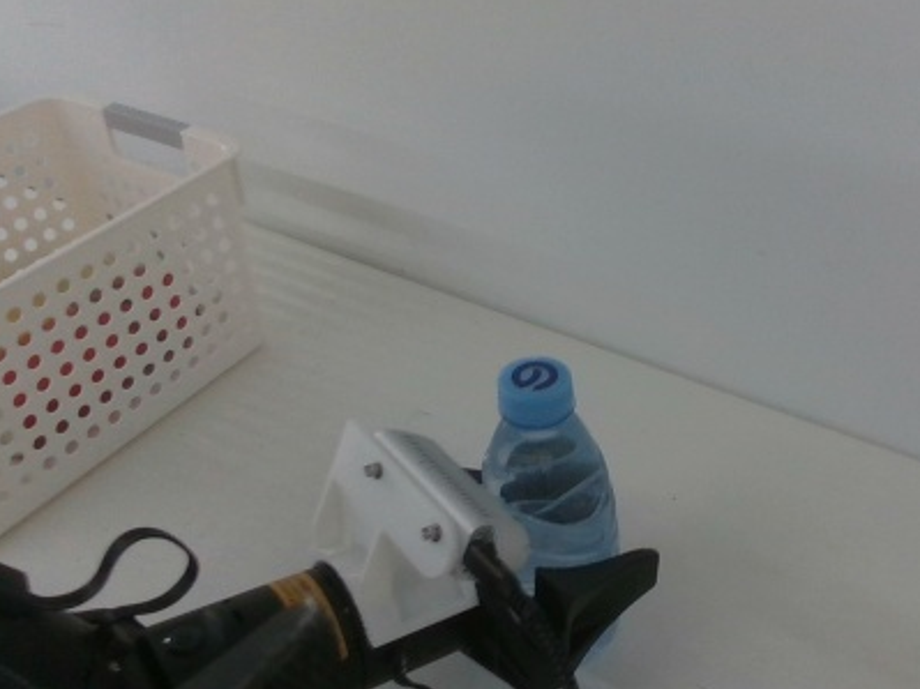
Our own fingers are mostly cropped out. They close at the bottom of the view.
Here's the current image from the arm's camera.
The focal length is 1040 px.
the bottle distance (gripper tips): 314 millimeters.
